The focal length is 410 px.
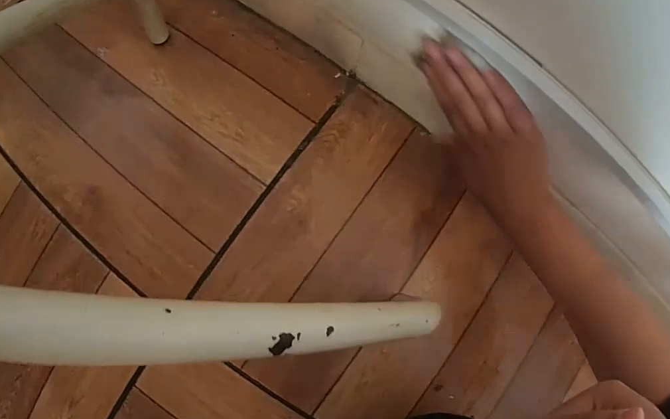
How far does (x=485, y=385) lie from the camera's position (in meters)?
0.384

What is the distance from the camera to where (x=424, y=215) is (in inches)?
16.36

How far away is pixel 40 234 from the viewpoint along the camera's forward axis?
359 mm

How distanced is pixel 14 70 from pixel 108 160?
212mm

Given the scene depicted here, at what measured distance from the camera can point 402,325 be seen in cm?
22.0

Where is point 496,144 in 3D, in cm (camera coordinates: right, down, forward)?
(13.2, -5.4, 31.5)

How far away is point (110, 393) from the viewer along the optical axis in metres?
0.344

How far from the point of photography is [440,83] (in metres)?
0.320

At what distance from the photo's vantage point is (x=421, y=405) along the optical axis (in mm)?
378

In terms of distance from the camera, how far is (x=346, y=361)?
37.8 centimetres

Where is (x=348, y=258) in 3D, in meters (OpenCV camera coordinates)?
(0.013, 0.048, 0.399)

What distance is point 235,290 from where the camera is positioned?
38.0cm

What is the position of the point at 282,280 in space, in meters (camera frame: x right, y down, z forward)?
(-0.051, 0.068, 0.387)

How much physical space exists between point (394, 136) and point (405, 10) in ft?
0.482
